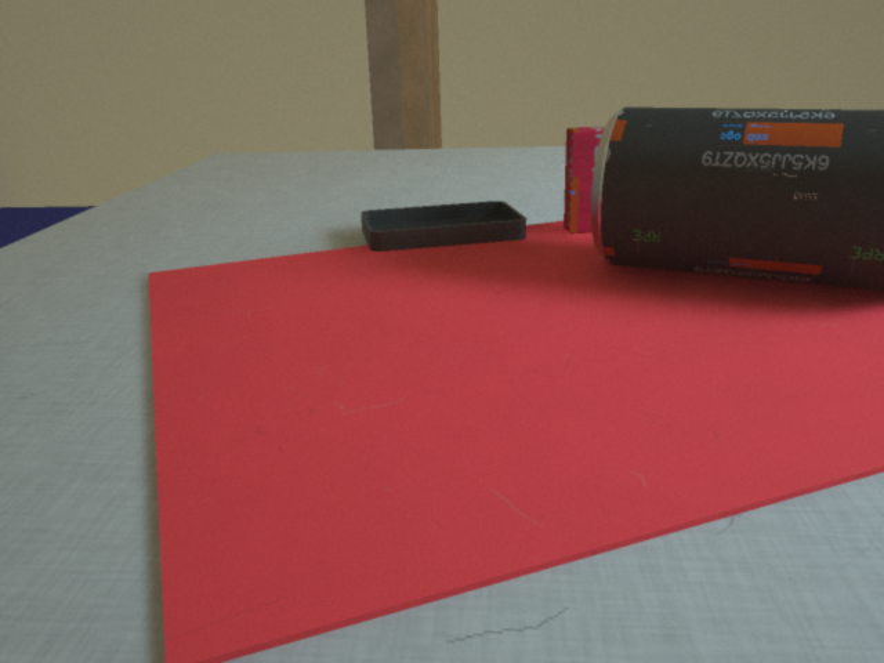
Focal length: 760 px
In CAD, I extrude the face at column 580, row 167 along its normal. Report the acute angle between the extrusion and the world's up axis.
About 90 deg
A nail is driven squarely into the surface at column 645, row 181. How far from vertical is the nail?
About 74 deg
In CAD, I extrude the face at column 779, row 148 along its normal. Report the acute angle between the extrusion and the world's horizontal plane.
About 42 deg
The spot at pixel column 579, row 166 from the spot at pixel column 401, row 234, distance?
About 9.4 centimetres
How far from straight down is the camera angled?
About 68 deg
